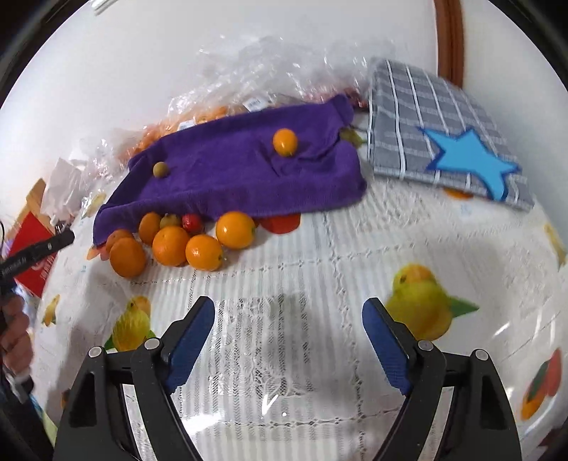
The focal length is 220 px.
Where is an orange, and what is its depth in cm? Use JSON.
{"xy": [204, 251], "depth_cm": 16.9}
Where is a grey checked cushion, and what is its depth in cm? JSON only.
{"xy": [409, 100], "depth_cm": 25.6}
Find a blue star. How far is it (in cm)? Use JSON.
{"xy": [464, 153], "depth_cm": 19.3}
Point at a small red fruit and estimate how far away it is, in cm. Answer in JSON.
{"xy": [192, 223], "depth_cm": 20.0}
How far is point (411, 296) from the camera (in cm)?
13.7
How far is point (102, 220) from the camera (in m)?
0.228
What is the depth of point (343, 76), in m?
0.280
